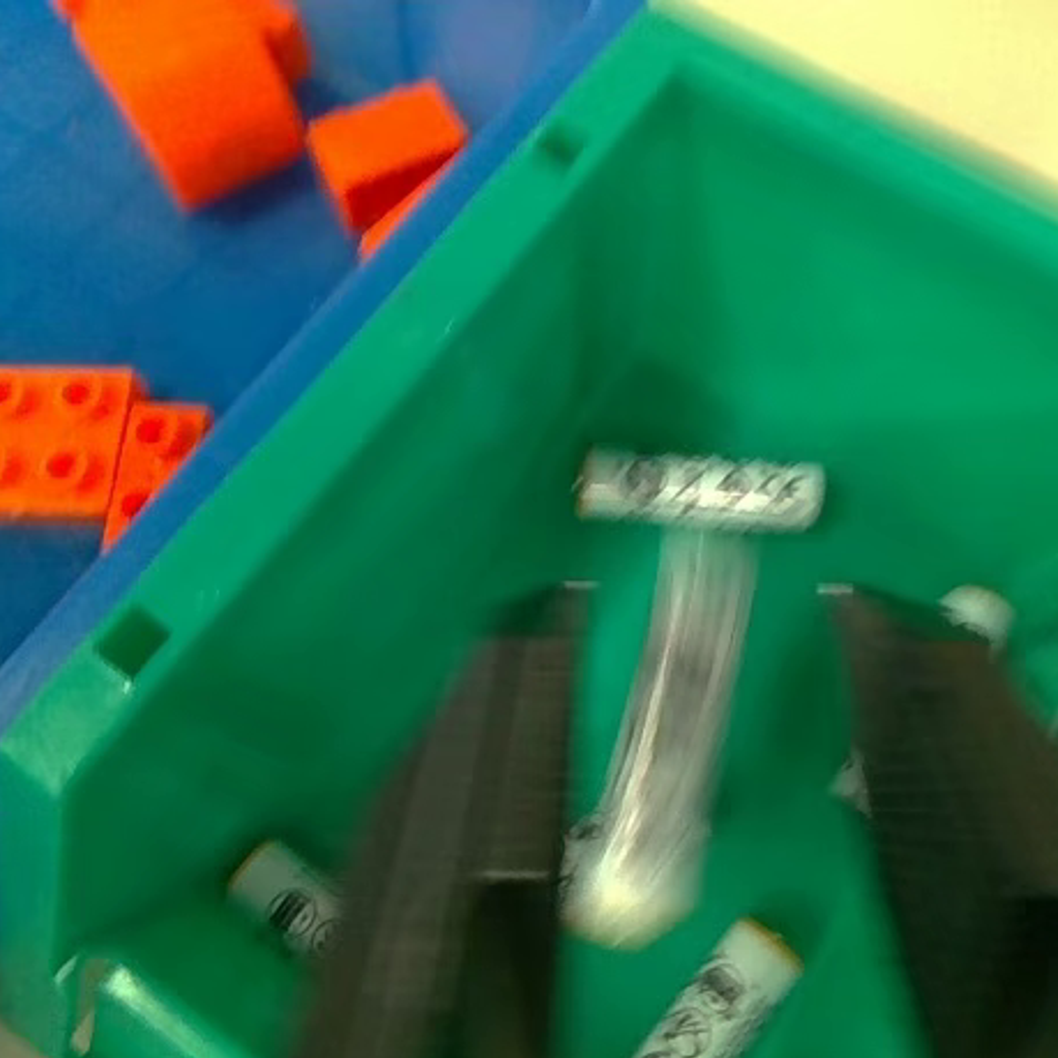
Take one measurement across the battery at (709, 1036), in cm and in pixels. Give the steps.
Real span ≈ 1.4 cm
Opposite edges: (671, 1008), (738, 1057)
Apparent span = √((738 - 671)² + (1057 - 1008)²) = 83 px
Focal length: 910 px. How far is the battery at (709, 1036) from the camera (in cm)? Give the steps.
Distance from the camera = focal length · real span / apparent span = 910 · 1.4 / 83 = 15.3 cm
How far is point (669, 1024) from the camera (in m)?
0.16
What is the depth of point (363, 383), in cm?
11.5
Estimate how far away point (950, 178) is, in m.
0.13
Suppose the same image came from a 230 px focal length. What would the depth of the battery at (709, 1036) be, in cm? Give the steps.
Distance from the camera = focal length · real span / apparent span = 230 · 1.4 / 83 = 3.9 cm
